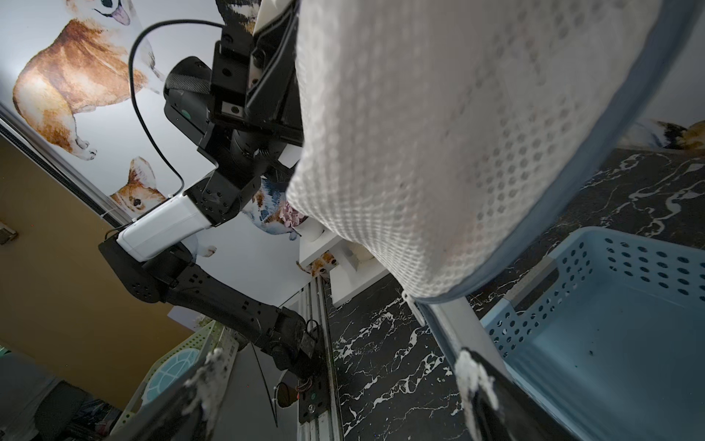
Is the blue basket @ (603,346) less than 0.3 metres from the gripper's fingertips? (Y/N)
N

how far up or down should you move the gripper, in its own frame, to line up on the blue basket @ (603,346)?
0.169 metres down

